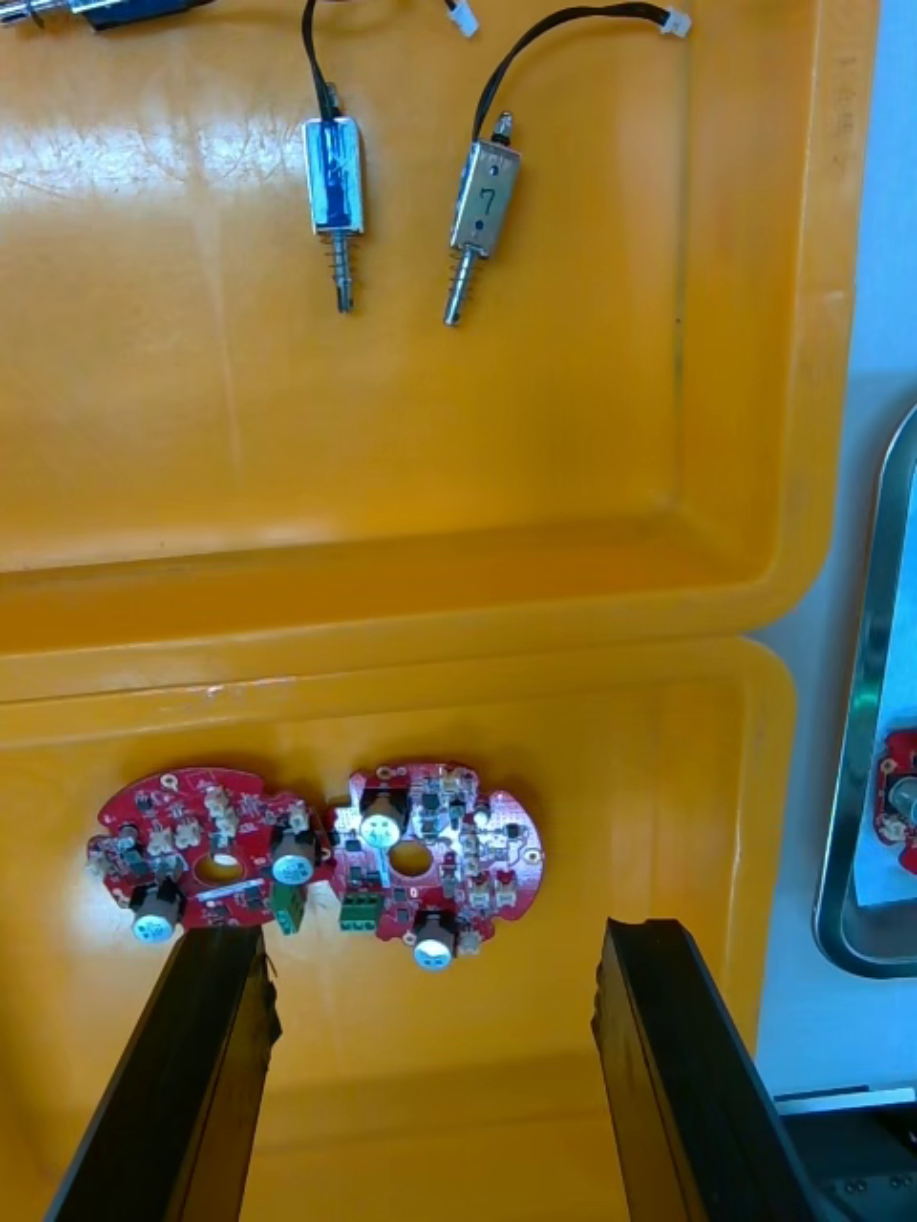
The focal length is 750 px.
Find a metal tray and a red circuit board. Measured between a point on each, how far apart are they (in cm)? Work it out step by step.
Metal tray: pixel (864, 909), depth ~ 33.4 cm
Red circuit board: pixel (190, 829), depth ~ 28.8 cm
Difference across the image ~ 29.2 cm
Depth difference = 33.4 - 28.8 = 4.6 cm
Straight-line distance = sqrt(difference across the image**2 + depth difference**2) = sqrt(29.2**2 + 4.6**2) = 29.6 cm
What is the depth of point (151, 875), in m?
0.299
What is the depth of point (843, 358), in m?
0.193
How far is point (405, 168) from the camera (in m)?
0.230
